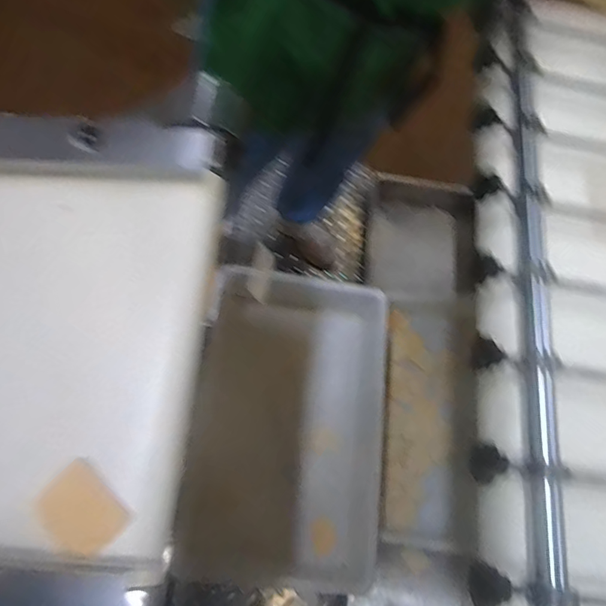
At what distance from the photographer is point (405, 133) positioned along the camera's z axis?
1.780 metres

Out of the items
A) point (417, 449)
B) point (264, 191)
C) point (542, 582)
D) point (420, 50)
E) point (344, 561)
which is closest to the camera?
point (542, 582)

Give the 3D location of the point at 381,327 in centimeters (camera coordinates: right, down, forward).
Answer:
(19.3, 5.9, 111.2)

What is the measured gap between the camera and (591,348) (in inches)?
19.49

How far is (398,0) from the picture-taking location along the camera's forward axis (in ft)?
1.866

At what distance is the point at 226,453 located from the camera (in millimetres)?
1128

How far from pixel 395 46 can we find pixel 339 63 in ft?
0.286

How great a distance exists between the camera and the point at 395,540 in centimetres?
122.9

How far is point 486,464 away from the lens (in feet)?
1.256

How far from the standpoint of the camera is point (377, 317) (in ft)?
3.640

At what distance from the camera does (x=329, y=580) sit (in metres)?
1.057

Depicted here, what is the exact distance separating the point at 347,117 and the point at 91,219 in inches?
19.91

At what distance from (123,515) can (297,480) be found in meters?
0.778

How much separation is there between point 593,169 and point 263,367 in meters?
0.820

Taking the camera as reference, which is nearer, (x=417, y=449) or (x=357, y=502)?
(x=357, y=502)

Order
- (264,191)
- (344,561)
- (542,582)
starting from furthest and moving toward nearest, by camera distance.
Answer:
(264,191) > (344,561) > (542,582)

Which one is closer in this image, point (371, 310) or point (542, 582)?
point (542, 582)

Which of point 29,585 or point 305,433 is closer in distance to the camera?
point 29,585

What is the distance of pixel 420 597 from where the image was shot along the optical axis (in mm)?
1225

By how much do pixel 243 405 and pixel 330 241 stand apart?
2.069 feet

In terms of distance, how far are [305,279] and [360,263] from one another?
39.8 centimetres

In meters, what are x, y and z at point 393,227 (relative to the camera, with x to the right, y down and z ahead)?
(0.292, -0.245, 1.470)

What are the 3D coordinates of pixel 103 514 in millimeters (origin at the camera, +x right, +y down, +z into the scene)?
(-180, 191, 411)
